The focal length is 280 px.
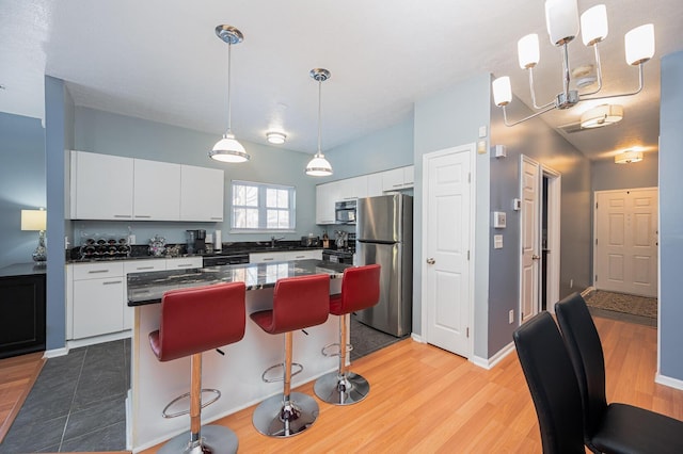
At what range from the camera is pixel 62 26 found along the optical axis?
81.2 inches

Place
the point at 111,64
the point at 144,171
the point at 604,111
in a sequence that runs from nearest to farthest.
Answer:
1. the point at 111,64
2. the point at 604,111
3. the point at 144,171

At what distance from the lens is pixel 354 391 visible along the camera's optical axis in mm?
2195

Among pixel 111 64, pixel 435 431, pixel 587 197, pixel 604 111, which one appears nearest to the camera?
pixel 435 431

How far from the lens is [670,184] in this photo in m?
2.27

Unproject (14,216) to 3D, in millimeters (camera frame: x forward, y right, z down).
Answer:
(3494, -4138, -128)

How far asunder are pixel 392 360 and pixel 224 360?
1.60 meters

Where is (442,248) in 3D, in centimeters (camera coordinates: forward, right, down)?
(296, 108, 23)

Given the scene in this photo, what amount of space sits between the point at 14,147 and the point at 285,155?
3.59m

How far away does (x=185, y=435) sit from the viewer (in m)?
1.71

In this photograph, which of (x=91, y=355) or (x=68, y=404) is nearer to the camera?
(x=68, y=404)

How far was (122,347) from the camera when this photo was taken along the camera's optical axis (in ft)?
9.95

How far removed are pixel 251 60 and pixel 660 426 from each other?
3.46 meters

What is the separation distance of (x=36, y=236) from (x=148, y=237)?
1.27m

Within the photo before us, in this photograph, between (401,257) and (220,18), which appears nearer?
(220,18)

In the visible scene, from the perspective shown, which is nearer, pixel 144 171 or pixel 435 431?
pixel 435 431

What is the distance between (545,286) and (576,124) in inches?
89.7

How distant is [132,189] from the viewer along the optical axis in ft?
11.7

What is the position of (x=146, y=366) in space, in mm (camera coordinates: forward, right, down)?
(1644, -1159, 829)

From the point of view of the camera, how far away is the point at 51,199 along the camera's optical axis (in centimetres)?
280

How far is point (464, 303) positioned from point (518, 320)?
83 cm

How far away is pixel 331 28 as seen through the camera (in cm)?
205

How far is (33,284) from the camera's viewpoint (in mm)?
2820
